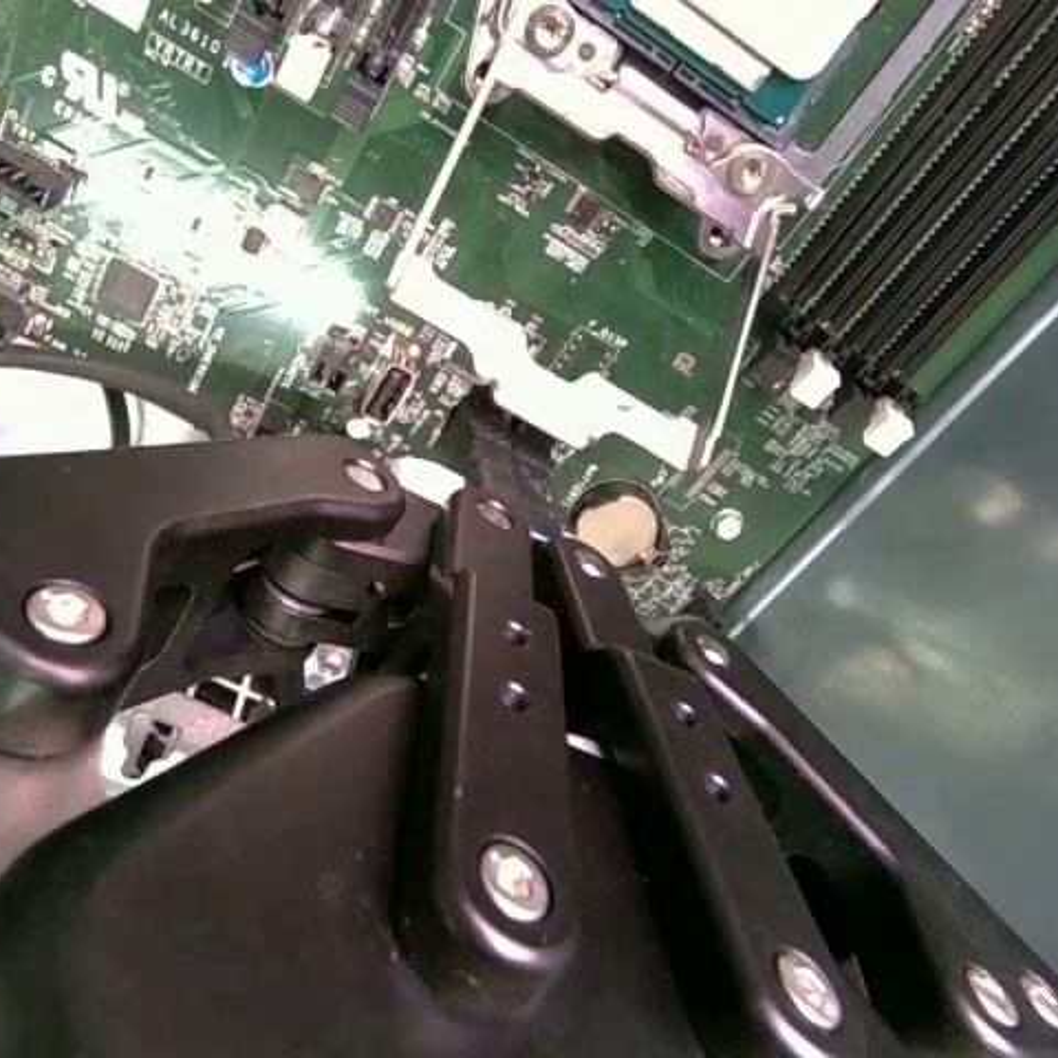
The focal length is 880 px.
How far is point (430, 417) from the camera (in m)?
0.200
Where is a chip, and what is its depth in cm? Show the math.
Position in the image: (126, 292)
Edge pixels: (101, 278), (150, 303)
Span in the image = sqrt((150 - 101)^2 + (303 - 278)^2) = 55 px
Physical span ≈ 1.1 cm
Distance from the camera = focal length * physical span / span in the image = 880 * 1.1 / 55 = 17.6 cm
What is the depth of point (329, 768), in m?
0.074
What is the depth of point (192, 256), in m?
0.182
